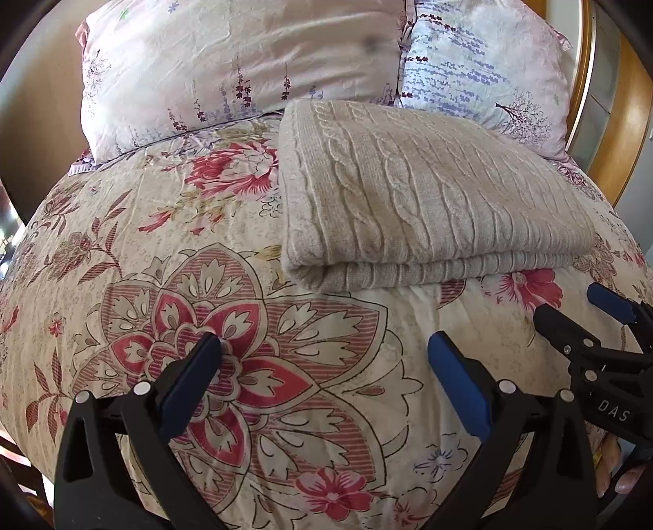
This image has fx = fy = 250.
the floral bedspread seen at x=163, y=228 camera distance (metres): 0.16
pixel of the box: Not visible
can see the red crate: N
further back: the point at x=236, y=438 or the point at x=276, y=104: point at x=276, y=104
